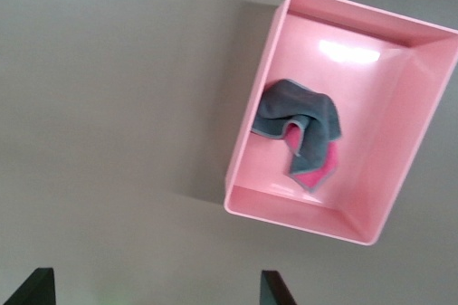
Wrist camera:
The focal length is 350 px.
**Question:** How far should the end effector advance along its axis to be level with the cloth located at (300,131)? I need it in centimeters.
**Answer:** About 36.0 centimeters.

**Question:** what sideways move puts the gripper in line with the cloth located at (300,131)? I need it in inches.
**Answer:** Right 7.3 inches.

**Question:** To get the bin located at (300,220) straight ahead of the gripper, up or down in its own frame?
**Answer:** Down.

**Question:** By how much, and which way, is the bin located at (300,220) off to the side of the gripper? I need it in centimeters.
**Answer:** Right 19.5 centimeters.

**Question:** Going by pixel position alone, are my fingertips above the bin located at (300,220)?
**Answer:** No.

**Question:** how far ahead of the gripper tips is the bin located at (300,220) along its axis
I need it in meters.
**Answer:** About 0.373 meters.

